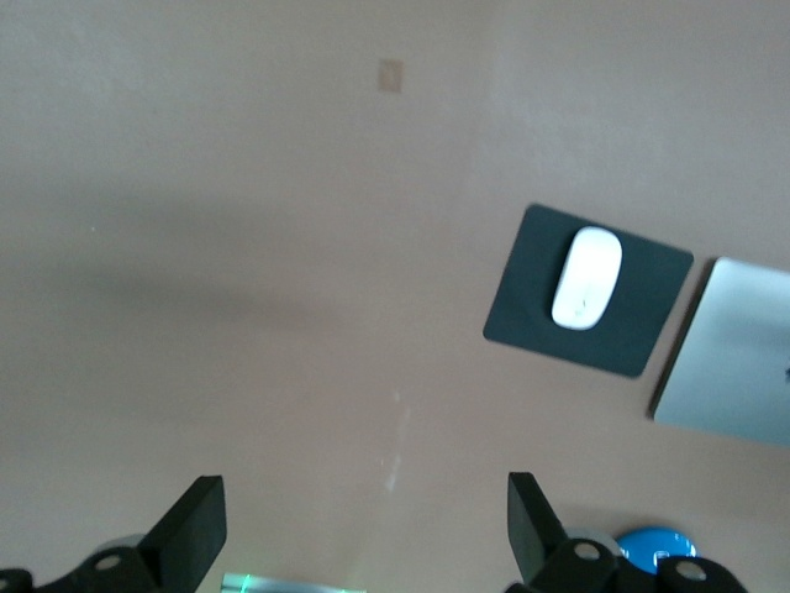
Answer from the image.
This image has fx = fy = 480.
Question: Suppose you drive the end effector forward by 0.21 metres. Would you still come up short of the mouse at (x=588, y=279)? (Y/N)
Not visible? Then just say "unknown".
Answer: Y

